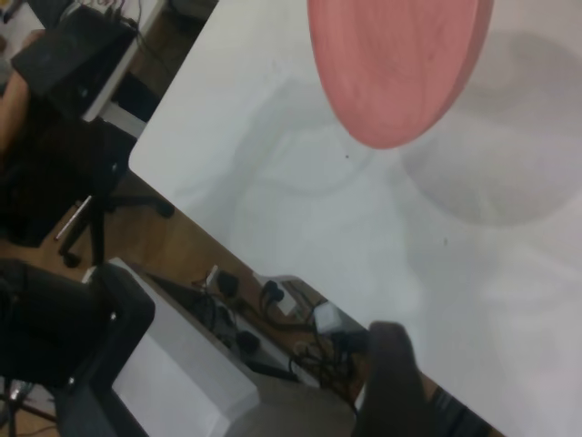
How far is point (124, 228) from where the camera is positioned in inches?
97.83

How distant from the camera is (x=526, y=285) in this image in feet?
1.373

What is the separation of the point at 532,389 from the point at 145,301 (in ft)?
1.113

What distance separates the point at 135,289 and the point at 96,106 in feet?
3.063

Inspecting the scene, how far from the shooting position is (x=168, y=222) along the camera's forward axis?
7.489 feet

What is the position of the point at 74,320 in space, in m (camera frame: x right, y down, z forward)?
(-0.191, 0.088, 0.500)

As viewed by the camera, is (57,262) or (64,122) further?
(57,262)

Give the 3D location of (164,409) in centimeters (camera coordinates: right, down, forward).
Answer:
(-25.6, 38.9, 116.5)

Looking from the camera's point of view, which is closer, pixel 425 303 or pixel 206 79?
pixel 425 303

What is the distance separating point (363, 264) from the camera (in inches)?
20.50

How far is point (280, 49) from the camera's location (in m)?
0.717

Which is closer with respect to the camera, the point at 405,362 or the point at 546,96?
the point at 405,362

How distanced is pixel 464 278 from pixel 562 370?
99 millimetres

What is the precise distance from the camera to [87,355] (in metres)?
0.517

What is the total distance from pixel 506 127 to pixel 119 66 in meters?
1.085

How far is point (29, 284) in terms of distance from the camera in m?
0.475

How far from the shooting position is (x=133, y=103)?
4.877 feet

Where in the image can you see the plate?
(399, 64)
